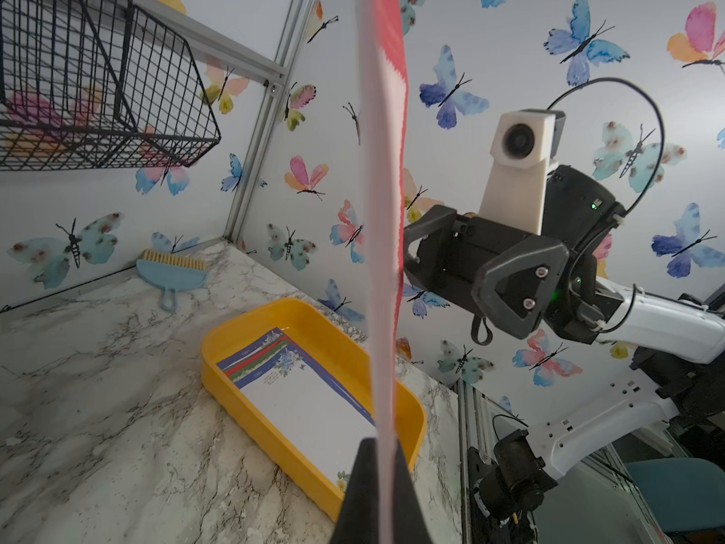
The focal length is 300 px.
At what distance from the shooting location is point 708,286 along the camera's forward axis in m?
0.597

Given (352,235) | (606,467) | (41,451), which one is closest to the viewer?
(41,451)

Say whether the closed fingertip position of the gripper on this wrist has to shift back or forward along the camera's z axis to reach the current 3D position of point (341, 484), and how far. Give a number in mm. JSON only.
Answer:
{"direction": "back", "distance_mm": 23}

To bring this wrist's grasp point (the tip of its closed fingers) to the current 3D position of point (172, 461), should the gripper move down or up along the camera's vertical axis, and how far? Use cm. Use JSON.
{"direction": "down", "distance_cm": 16.6}

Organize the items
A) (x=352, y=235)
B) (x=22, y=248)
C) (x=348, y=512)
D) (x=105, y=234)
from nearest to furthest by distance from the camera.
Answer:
(x=348, y=512) < (x=22, y=248) < (x=105, y=234) < (x=352, y=235)

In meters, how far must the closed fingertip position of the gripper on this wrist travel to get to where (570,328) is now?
0.243

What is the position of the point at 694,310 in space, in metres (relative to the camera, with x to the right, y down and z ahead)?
(0.388, 0.042, 0.339)

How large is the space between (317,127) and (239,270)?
0.363m

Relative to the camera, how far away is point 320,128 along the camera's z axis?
0.716m

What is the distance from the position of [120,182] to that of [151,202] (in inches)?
2.87

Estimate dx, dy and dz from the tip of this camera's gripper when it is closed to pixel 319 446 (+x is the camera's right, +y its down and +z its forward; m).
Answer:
(-0.070, 0.203, 0.378)

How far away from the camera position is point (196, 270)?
2.124 ft

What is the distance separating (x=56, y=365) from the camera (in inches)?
15.77

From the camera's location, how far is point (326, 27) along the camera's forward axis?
0.646m

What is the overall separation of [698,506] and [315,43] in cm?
205.3

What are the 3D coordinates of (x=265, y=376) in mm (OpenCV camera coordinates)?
(-165, 168, 523)

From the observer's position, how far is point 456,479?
1.832 feet

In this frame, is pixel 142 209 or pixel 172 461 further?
pixel 142 209

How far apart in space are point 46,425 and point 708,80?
1065 millimetres

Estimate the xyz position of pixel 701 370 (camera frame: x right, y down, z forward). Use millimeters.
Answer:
(405, 110, 346)

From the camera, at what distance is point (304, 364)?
58.5 cm

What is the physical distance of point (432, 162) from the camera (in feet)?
2.210

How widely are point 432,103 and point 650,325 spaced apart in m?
0.527

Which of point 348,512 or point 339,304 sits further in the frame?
point 339,304

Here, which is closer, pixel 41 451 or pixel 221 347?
pixel 41 451

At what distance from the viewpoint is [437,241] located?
0.225 meters

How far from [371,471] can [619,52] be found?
2.501 feet
